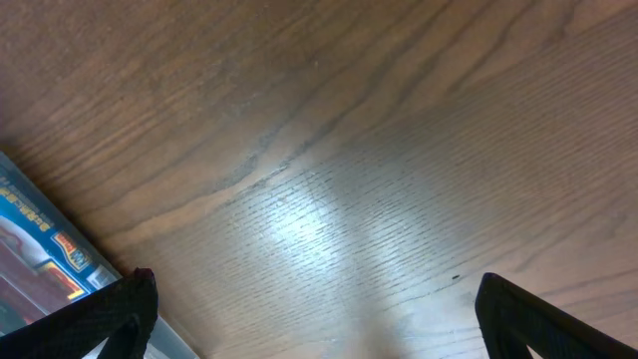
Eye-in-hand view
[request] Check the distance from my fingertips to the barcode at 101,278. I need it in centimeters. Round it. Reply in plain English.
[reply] Approximately 24 centimeters.
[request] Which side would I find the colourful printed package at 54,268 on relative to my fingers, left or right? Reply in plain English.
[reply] Left, judging by the image.
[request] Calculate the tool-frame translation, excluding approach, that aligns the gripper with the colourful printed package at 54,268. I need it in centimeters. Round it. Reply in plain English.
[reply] Move 20 centimeters to the left and 9 centimeters down.
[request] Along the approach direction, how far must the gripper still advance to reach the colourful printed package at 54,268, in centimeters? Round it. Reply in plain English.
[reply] It's 12 centimeters.
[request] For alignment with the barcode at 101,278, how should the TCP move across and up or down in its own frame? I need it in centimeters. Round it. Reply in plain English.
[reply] The alignment correction needed for the barcode at 101,278 in the gripper's own frame is 17 centimeters to the left and 11 centimeters down.
